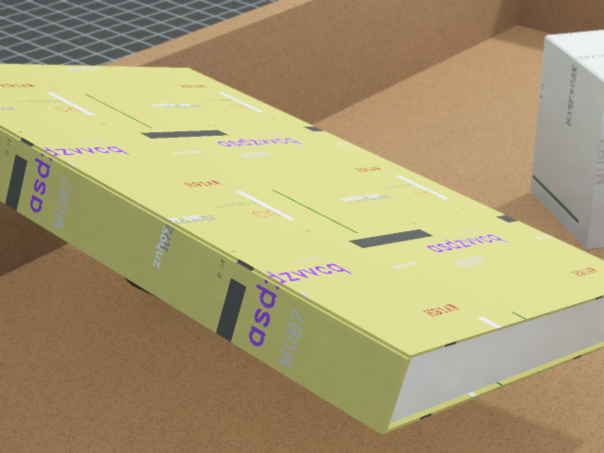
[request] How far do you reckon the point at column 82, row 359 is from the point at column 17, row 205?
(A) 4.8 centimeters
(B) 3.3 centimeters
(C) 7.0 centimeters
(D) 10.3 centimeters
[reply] (D)
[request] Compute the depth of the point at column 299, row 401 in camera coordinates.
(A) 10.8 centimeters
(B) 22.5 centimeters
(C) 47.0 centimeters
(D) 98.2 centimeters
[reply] (C)
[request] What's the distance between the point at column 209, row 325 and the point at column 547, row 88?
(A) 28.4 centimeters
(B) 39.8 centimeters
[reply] (A)
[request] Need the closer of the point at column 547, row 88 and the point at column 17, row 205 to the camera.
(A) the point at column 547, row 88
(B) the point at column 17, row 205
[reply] (B)
